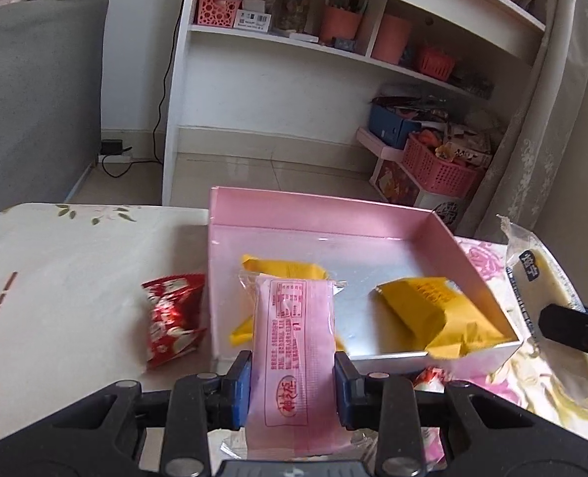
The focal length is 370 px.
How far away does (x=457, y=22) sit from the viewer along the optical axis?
68.3 centimetres

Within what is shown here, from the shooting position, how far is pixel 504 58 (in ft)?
3.153

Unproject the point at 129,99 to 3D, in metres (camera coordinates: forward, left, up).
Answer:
(0.991, 0.495, 0.436)

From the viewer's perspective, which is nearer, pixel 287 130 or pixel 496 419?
pixel 496 419

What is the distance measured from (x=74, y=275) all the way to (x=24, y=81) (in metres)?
0.418

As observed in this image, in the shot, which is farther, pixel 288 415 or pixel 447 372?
pixel 447 372

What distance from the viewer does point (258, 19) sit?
0.862 metres

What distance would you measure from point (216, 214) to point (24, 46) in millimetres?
447

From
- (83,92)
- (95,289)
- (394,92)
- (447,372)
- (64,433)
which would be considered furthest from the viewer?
(394,92)

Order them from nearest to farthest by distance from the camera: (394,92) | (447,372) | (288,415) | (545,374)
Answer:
(288,415), (447,372), (545,374), (394,92)

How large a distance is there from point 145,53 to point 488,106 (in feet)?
3.556

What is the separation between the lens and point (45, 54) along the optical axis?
1.595 ft

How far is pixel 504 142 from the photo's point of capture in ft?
2.719

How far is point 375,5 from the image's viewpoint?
34.04 inches

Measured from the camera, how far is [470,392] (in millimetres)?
86

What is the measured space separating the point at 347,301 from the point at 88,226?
0.255 metres

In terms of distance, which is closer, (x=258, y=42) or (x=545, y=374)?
(x=545, y=374)

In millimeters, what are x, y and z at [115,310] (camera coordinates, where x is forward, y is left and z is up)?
(253, 136, -52)

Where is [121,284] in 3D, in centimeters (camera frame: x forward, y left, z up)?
(27.4, 13.9, -3.5)

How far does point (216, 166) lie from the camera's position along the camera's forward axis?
1.155 m

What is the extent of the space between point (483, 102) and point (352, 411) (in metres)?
1.252

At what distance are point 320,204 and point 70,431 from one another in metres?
0.336

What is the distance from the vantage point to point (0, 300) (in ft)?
0.738
